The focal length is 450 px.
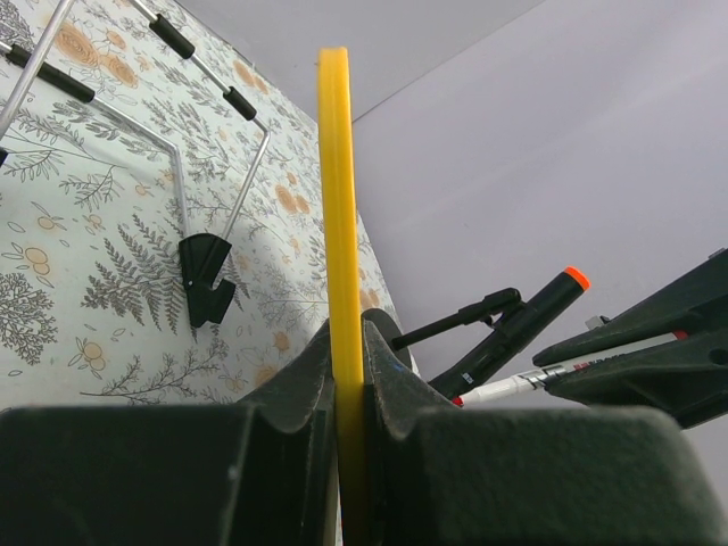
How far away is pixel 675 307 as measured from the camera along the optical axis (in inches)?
9.15

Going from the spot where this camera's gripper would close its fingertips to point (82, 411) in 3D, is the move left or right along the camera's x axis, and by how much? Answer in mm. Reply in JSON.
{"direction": "left", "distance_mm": 20}

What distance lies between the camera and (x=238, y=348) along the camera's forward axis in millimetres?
353

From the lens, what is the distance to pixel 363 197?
848 millimetres

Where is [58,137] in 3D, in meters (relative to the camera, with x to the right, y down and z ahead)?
(-0.195, -0.092, 0.289)

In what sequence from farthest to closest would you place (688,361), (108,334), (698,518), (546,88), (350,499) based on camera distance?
(546,88)
(108,334)
(688,361)
(350,499)
(698,518)

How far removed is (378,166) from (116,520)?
846 millimetres

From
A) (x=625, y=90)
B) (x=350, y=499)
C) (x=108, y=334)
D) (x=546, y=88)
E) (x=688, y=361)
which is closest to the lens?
(x=350, y=499)

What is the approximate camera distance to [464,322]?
1.814 feet

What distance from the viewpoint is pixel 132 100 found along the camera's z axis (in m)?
0.37

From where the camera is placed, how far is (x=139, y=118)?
1.214 ft

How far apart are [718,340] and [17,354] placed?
13.46 inches

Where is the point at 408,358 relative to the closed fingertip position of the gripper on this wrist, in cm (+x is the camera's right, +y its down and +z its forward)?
(7.7, 9.7, 48.1)

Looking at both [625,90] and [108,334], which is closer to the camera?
[108,334]

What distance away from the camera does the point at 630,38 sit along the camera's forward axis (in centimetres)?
66.7

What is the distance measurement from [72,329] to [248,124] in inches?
14.88

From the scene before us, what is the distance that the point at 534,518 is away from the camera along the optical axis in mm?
29

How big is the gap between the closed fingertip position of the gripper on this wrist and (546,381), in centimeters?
12.9

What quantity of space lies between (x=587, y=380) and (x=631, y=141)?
57.4cm

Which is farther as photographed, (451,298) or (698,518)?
(451,298)

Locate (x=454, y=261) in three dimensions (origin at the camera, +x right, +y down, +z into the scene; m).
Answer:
(0.166, -0.027, 0.746)

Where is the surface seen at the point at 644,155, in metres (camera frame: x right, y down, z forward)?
(0.417, -0.175, 0.635)

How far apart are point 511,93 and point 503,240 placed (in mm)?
252

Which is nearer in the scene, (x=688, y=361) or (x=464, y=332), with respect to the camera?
(x=688, y=361)

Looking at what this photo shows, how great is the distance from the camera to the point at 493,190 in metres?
0.73

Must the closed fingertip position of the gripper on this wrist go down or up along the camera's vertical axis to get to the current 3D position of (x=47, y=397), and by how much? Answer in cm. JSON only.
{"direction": "down", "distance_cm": 4.1}

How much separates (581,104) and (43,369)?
2.485ft
